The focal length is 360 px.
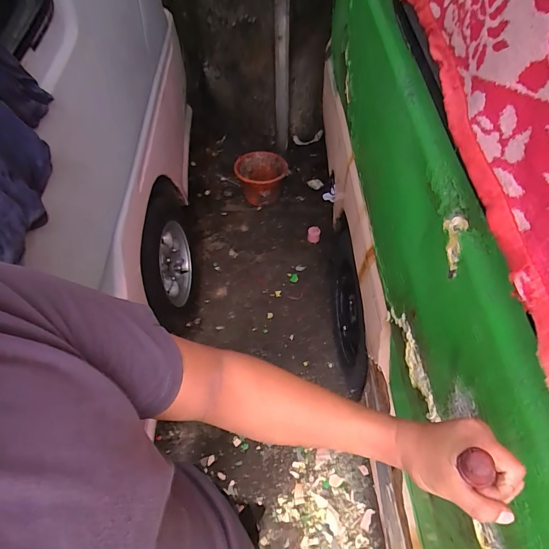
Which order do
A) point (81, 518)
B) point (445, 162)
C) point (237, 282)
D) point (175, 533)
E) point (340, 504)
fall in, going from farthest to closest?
point (237, 282), point (340, 504), point (445, 162), point (175, 533), point (81, 518)

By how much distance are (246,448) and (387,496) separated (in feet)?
2.01

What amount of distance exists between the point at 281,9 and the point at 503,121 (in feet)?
4.27

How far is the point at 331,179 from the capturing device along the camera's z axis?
1.25 metres

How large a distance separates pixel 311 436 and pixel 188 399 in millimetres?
134

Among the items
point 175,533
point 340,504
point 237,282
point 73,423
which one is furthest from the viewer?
point 237,282

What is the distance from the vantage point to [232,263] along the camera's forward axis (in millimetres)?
1657

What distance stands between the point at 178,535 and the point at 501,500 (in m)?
0.26

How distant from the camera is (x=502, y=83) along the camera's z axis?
0.36 meters

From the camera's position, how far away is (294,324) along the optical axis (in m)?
1.50

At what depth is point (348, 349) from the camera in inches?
49.86

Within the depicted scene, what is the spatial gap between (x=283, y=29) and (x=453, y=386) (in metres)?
1.45

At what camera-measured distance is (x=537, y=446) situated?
336 mm

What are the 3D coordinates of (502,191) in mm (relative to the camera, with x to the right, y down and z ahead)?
(231, -84, 360)

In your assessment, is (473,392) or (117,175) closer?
(473,392)

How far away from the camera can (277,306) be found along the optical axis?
153.8 cm

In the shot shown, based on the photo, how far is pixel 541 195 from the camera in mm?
321

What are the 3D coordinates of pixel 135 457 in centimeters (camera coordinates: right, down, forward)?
(-9.2, 12.1, 23.6)

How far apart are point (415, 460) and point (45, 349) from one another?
0.32 metres

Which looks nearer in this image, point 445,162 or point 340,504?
point 445,162

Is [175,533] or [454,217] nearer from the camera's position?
[175,533]

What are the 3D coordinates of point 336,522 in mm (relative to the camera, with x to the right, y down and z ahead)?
(193, 776, 1116)

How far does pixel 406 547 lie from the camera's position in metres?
0.65
